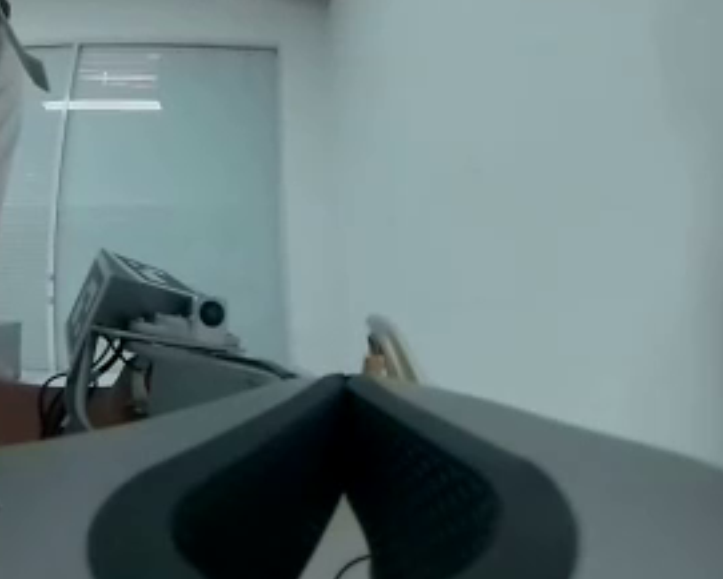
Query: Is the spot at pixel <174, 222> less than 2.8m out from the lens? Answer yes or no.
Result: Yes
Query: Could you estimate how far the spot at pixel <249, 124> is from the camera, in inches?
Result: 67.9
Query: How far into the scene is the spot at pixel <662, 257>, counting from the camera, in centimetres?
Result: 43.5
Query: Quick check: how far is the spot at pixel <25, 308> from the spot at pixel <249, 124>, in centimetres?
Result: 131.7
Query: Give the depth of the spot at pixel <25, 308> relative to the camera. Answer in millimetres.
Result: 1478
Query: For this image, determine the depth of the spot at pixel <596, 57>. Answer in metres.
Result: 0.454
